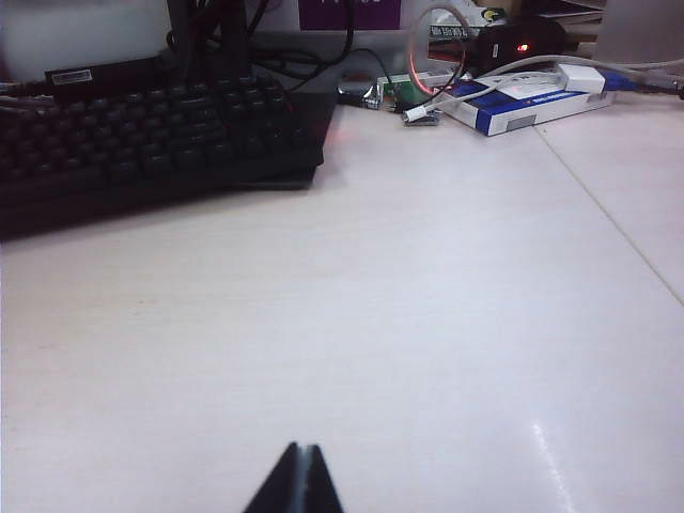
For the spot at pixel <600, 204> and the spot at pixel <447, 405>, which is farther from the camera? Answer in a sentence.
I'd go with the spot at pixel <600, 204>.

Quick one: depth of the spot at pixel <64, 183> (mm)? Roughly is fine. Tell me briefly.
Around 344 millimetres.

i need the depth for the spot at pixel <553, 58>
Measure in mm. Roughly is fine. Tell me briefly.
Depth: 561 millimetres.

